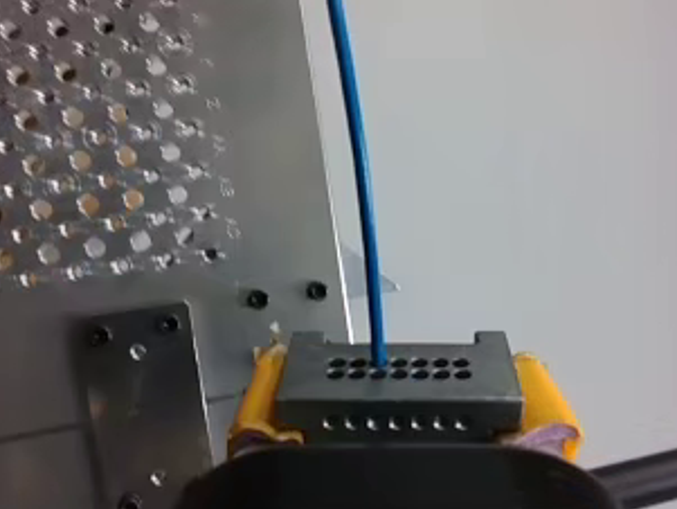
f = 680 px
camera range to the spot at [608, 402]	40.6 centimetres
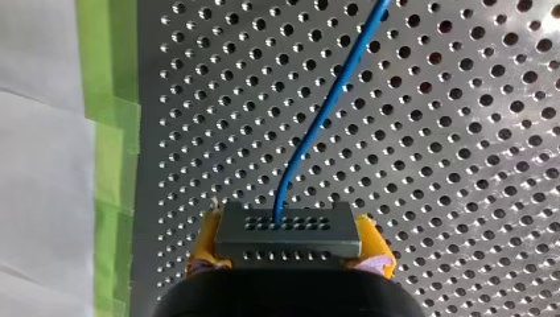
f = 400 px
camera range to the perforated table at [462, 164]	28.8 centimetres
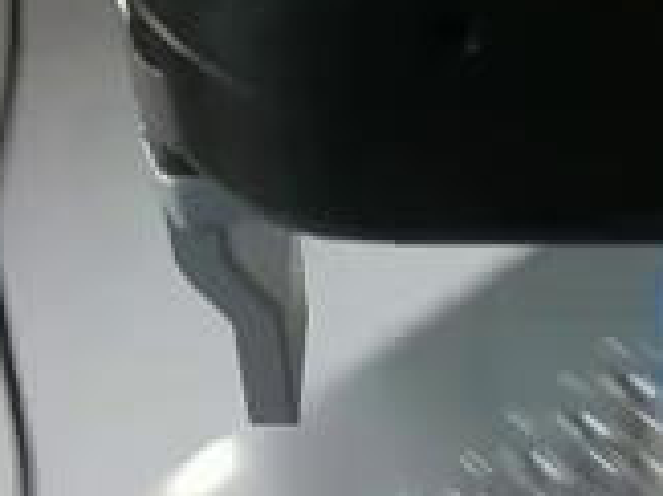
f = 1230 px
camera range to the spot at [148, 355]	36.2 centimetres
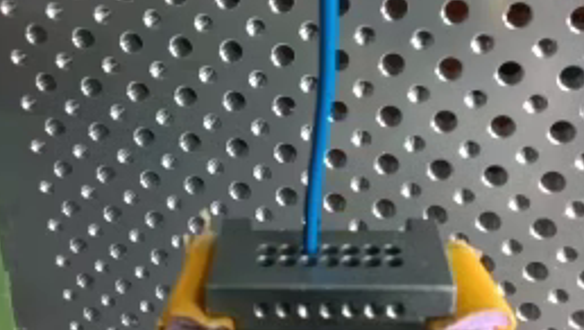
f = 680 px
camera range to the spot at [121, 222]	30.7 centimetres
